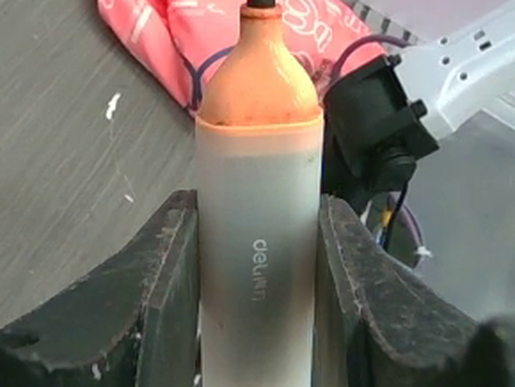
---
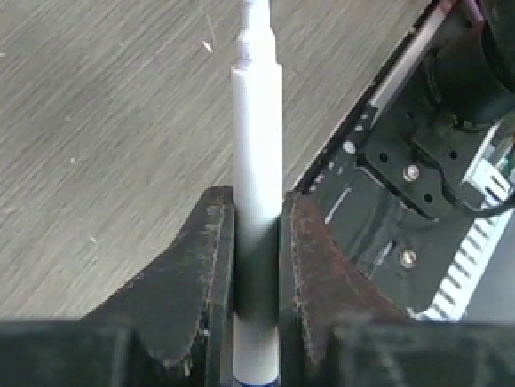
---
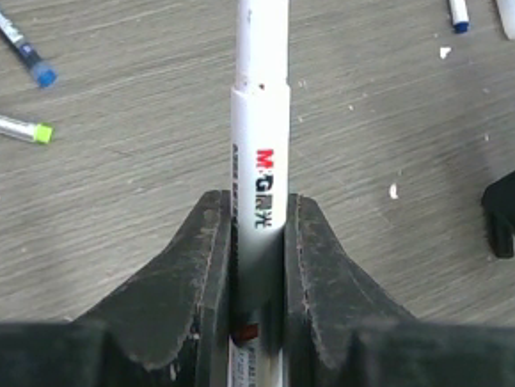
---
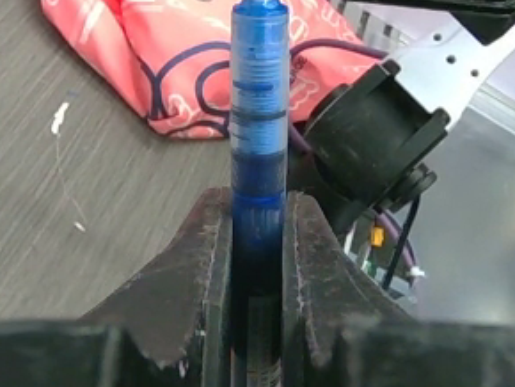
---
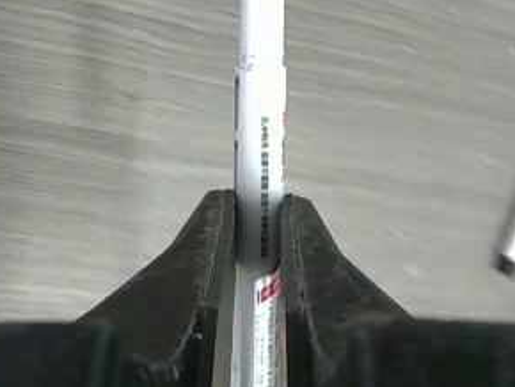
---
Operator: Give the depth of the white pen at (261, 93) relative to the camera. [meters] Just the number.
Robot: 0.132
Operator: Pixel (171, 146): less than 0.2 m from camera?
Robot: No
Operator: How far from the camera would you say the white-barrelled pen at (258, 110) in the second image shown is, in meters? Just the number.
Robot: 0.121
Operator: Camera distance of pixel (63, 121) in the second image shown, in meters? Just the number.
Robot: 0.377
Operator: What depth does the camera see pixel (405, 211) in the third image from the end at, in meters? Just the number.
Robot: 0.420
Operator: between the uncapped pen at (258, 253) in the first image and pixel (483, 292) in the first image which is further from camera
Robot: pixel (483, 292) in the first image
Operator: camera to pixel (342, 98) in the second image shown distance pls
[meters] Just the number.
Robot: 0.456
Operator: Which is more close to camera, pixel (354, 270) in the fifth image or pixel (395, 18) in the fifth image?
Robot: pixel (354, 270) in the fifth image
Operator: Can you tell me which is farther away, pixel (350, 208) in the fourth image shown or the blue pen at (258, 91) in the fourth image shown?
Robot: pixel (350, 208) in the fourth image shown
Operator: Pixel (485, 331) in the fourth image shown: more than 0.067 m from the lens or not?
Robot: No
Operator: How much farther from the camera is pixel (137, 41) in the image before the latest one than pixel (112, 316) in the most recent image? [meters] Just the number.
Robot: 0.439
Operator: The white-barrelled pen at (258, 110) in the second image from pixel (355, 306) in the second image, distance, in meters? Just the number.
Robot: 0.046
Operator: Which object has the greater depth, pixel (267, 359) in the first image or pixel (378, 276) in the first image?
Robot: pixel (267, 359) in the first image
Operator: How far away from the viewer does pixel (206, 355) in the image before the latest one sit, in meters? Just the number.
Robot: 0.092
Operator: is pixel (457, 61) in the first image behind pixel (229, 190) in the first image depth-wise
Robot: Yes
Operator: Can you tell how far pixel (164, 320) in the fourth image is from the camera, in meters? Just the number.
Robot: 0.082
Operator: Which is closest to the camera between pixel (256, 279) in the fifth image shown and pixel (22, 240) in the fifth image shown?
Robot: pixel (256, 279) in the fifth image shown
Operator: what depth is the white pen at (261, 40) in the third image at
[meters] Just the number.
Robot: 0.109
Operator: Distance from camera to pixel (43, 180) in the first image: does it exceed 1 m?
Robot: No
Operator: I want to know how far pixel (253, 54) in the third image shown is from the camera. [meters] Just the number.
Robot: 0.110
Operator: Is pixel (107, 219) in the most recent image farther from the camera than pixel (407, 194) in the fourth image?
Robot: No
